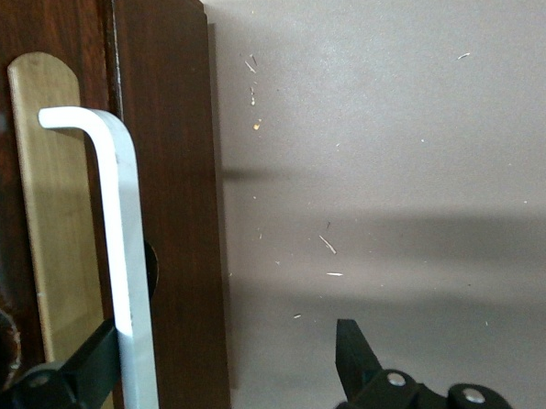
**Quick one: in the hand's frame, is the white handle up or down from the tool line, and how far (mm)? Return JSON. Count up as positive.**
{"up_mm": 86}

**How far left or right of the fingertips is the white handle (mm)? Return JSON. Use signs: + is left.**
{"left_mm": 42}

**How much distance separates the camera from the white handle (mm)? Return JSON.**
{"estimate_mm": 126}

